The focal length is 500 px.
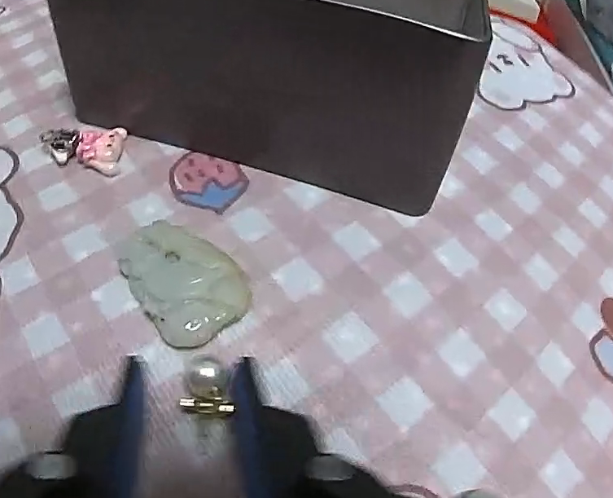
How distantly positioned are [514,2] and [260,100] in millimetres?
1246

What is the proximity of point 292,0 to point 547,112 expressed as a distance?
156 millimetres

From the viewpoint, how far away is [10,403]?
0.366 feet

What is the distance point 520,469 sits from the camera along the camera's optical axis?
12.1cm

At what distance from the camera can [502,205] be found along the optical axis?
17.9 centimetres

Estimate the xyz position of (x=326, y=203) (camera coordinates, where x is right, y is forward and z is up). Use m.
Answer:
(0.007, 0.169, 0.015)

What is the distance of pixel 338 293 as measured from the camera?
147 mm

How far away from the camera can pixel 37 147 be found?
0.555ft

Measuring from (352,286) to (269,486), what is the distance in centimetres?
8.0

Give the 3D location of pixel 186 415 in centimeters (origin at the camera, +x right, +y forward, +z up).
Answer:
(-2.9, 11.9, -4.2)

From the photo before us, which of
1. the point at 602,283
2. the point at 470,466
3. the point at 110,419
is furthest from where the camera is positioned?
the point at 602,283

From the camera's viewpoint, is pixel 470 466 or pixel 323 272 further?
pixel 323 272

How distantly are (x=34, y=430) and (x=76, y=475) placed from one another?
0.051 metres

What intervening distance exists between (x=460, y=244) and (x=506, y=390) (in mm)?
52

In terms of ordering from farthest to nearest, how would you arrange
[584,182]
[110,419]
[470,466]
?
1. [584,182]
2. [470,466]
3. [110,419]

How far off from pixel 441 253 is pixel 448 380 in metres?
0.044

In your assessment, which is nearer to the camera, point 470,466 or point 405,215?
point 470,466

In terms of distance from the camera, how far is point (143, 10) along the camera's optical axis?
0.440ft

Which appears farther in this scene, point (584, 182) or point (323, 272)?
point (584, 182)

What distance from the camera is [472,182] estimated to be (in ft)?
0.603

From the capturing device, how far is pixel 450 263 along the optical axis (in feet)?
0.523

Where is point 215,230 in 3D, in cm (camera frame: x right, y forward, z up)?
(-2.9, 15.6, 0.6)

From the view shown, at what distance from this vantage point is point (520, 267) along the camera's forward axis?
0.162 metres
